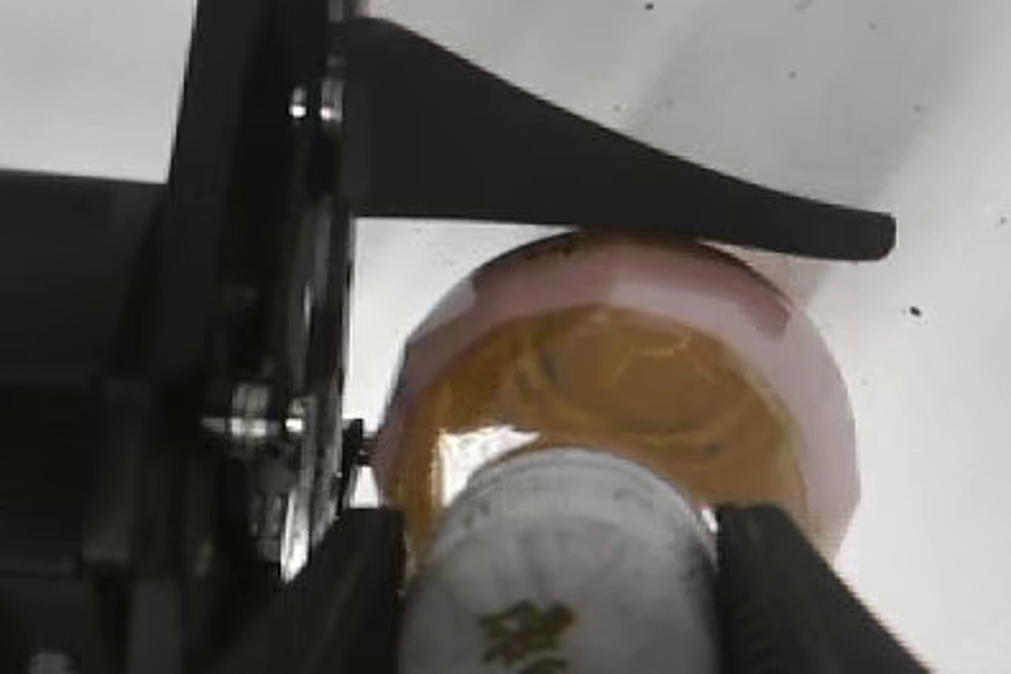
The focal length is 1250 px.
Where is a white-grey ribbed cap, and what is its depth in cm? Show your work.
Pixel: (560, 657)
Edge pixels: (402, 638), (716, 638)
Size in the image = 716 - 402 = 314 px
Actual size ≈ 2.7 cm
Distance = focal length · actual size / size in the image = 1250 · 2.7 / 314 = 10.7 cm
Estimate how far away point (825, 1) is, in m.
0.302
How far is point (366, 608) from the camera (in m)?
0.096
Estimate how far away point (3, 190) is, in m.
0.142
